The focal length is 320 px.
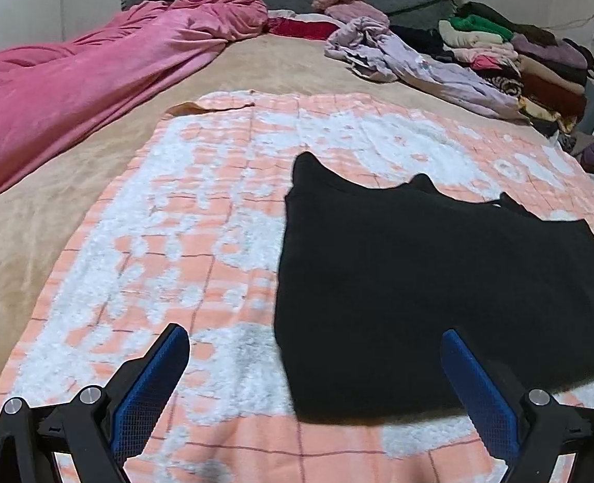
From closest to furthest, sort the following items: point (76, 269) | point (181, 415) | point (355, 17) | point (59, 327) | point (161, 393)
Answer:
point (161, 393) < point (181, 415) < point (59, 327) < point (76, 269) < point (355, 17)

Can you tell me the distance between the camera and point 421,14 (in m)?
1.480

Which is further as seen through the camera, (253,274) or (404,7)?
(404,7)

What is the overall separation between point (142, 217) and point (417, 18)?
6.585 ft

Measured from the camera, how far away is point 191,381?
0.580 feet

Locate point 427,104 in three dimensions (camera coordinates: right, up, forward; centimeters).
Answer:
(31.2, 33.2, 67.3)

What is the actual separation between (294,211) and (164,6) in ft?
4.763

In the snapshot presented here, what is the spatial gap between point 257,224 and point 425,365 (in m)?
0.182

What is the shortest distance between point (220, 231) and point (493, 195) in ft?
1.183

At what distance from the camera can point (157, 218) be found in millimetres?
283

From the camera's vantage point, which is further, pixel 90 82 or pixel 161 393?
pixel 90 82

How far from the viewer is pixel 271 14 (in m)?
1.374

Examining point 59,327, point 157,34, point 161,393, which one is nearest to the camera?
point 161,393

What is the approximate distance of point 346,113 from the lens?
530 millimetres

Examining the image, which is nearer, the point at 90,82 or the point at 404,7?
the point at 90,82

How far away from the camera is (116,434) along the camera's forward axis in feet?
0.188

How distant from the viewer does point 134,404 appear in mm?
69

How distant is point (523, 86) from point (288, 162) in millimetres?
1681

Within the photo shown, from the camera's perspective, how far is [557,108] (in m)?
1.240

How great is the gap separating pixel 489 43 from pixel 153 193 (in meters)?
1.779

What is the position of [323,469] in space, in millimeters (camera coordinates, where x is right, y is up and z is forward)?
(13, -126, 142)

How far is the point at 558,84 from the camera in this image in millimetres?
1146

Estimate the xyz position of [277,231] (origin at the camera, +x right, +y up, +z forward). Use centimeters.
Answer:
(-1.8, 0.9, 28.0)
